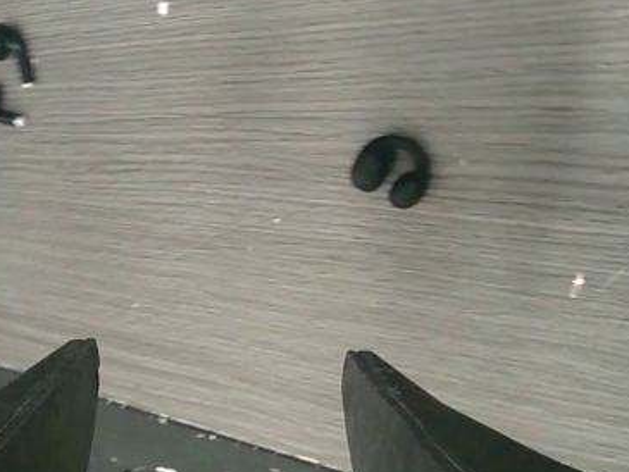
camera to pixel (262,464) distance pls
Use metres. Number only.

0.304

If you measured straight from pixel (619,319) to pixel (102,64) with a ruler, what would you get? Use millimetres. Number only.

224

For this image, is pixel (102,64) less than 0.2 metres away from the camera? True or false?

False.

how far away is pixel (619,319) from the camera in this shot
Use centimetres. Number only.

22.2

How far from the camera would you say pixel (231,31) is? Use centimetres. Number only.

26.0

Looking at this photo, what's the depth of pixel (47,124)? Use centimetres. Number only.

31.4

